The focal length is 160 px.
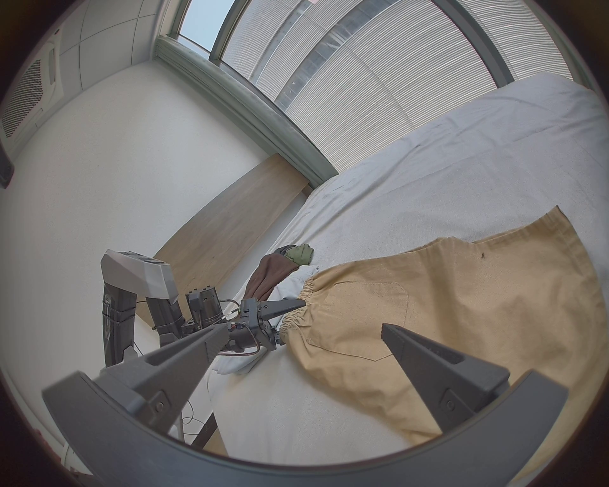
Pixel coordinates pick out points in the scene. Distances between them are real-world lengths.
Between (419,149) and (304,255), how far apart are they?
593mm

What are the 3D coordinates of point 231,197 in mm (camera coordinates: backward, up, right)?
(-1017, 308, -478)

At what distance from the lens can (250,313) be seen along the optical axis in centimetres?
25.8

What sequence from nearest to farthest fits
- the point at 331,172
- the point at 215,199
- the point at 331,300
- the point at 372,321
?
the point at 372,321 → the point at 331,300 → the point at 215,199 → the point at 331,172

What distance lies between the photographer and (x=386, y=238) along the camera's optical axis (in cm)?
33.0

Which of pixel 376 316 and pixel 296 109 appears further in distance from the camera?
pixel 296 109

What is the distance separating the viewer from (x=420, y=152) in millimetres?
467

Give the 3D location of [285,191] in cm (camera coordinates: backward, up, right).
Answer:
(-125.5, 41.5, -14.2)

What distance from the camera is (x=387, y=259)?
25.8 centimetres

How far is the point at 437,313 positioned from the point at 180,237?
1080 millimetres

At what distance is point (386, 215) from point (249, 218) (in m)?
0.87

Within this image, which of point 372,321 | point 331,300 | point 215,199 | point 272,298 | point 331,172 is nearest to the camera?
point 372,321

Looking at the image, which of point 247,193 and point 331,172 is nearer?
point 247,193

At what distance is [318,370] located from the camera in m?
0.19

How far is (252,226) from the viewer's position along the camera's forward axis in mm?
1040

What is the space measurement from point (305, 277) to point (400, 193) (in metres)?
0.35

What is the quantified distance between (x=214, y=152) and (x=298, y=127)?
0.70 m

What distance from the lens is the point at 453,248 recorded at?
166 mm

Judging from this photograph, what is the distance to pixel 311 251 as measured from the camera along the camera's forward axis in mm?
544

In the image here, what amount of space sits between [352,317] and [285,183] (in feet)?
4.02

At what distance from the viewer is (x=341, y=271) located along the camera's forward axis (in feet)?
1.03

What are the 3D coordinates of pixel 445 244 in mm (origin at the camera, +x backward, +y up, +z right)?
(-181, -1, 192)

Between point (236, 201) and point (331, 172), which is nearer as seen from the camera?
point (236, 201)
